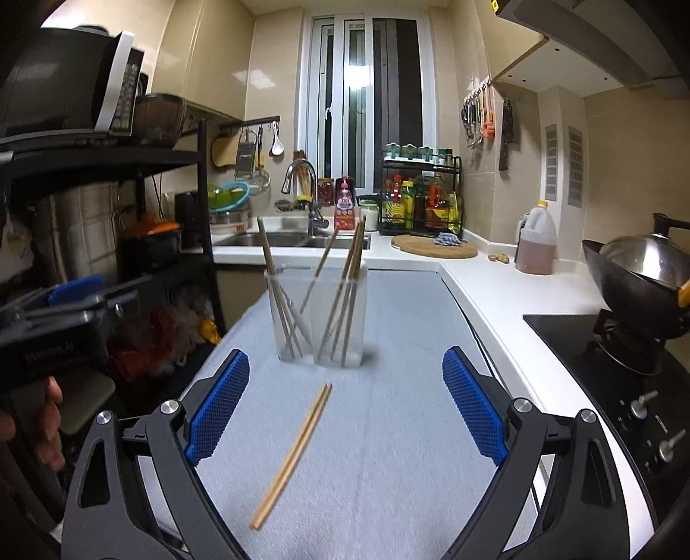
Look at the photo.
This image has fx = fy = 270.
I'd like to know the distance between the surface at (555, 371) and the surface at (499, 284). Straight line: 38 centimeters.
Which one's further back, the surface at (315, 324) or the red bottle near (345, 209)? The more distant is the red bottle near (345, 209).
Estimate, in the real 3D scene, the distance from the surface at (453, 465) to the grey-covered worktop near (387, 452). 8 centimeters or so.
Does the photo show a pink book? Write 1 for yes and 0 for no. 0
